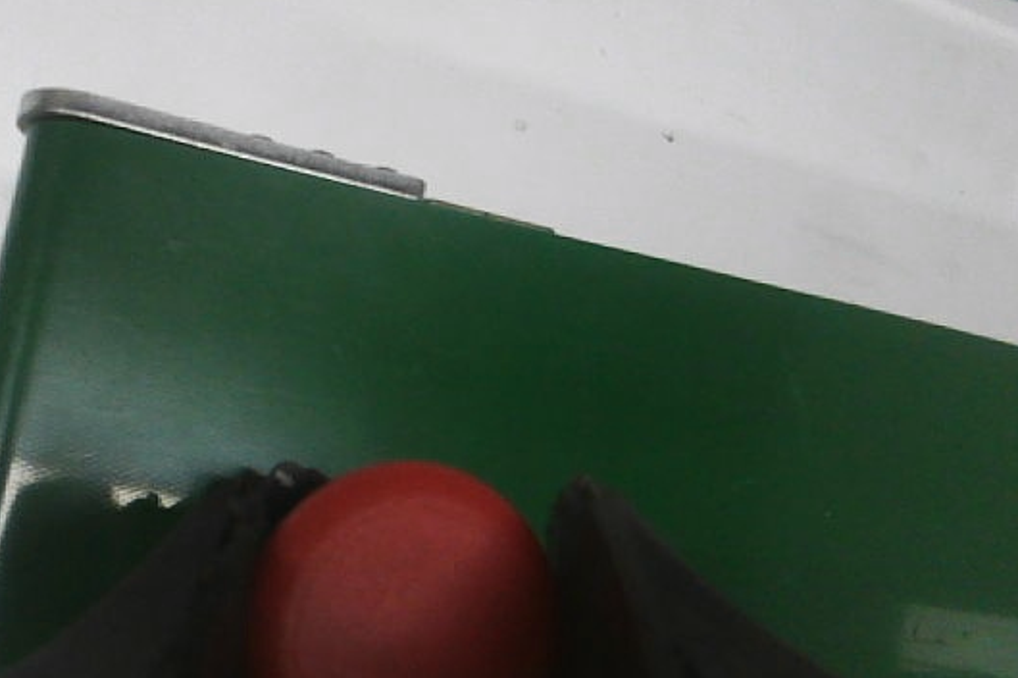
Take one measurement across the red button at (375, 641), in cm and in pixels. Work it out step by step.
Real size: about 3.6 cm
Opposite edges: (249, 641), (551, 641)
Size in pixels = 551 - 249 = 302 px
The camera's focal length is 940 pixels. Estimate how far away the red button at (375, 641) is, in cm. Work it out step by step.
Distance from the camera = focal length * real size / size in pixels = 940 * 3.6 / 302 = 11.2 cm
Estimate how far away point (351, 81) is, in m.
0.279
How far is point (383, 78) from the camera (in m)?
0.283
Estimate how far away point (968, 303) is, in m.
0.347
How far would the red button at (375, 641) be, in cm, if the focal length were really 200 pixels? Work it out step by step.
Distance from the camera = focal length * real size / size in pixels = 200 * 3.6 / 302 = 2.4 cm
